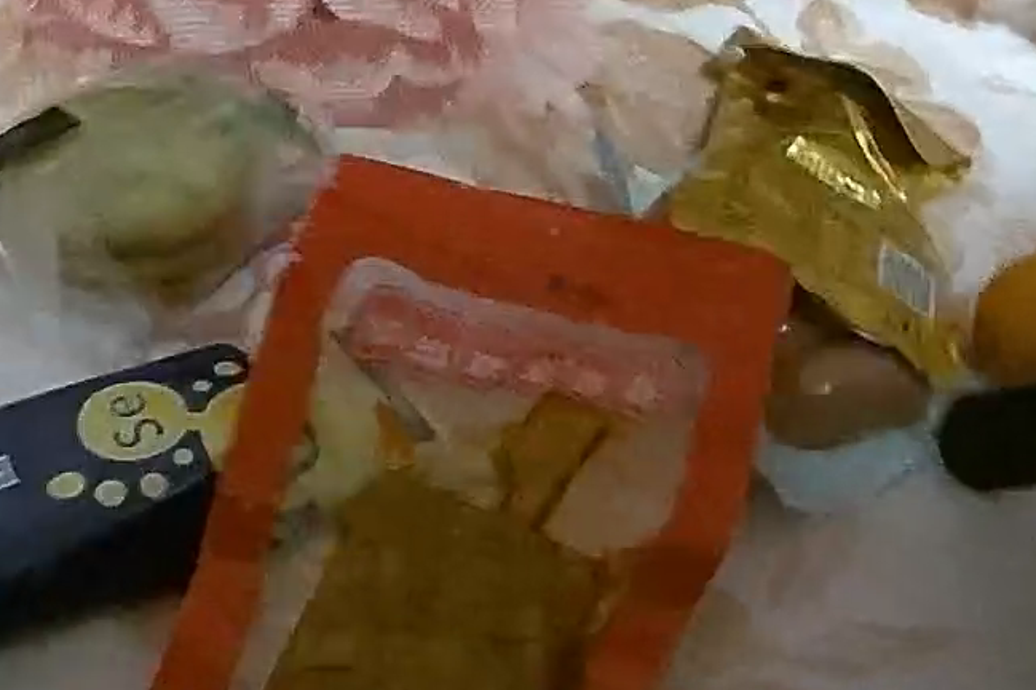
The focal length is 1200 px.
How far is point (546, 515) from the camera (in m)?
0.17
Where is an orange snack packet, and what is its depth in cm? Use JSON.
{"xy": [500, 409], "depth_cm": 18.2}
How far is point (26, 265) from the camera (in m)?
0.20
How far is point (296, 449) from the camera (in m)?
0.17
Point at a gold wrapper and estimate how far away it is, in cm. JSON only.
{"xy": [819, 171], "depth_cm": 22.3}
